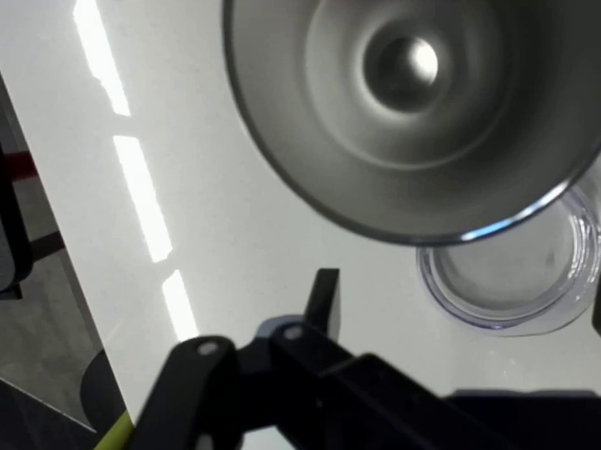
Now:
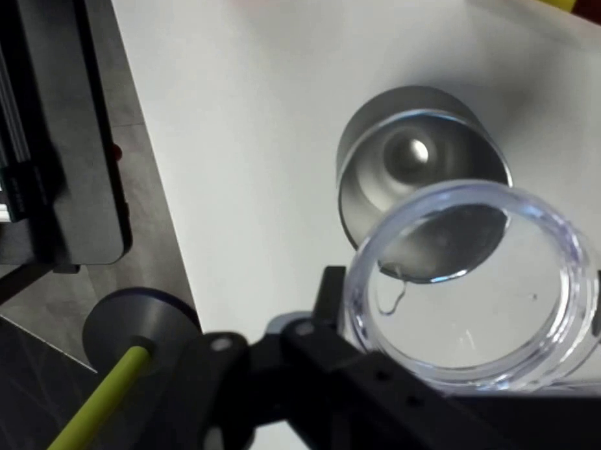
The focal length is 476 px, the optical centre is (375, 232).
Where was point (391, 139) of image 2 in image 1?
[376, 35]
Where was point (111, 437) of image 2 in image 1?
out of view
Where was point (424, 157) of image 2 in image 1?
[430, 73]
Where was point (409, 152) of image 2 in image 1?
[407, 64]
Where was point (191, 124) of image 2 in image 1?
[65, 55]
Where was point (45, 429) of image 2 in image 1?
out of view
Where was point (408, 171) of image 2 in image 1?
[407, 95]
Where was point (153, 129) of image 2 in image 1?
[9, 68]
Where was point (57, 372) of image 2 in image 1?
[56, 436]
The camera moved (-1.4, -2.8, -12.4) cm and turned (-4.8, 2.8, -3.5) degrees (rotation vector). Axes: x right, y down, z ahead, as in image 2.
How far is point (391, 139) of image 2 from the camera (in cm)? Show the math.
In image 1: (376, 35)
Lens distortion: small
Corrected for the turn = (376, 35) rotated by (4.8, -2.8, 3.5) degrees = (366, -14)
Disparity in y = -14 - 139 = -153 px
Pixels from centre = -14 - 232 = -246 px
Depth = (focal length · move down - pixels from centre · move ahead) / disparity = (476 · (-2.8) - (-246) · (-12.4)) / (-153) = (-1332.8 - 3050.4) / (-153) = -4383.2 / (-153) = 28.6 cm
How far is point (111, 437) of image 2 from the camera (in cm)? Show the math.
In image 1: out of view, so can't triangulate
Estimated depth ≈ 146.4 cm
